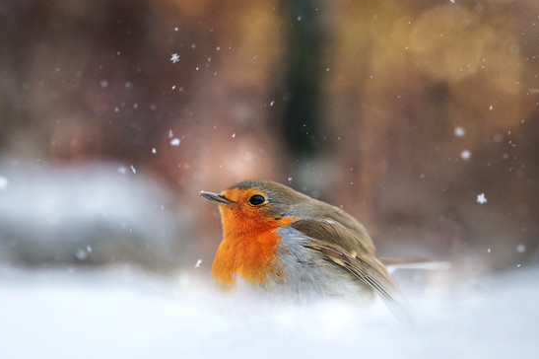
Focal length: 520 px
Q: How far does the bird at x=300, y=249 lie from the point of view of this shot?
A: 26 cm
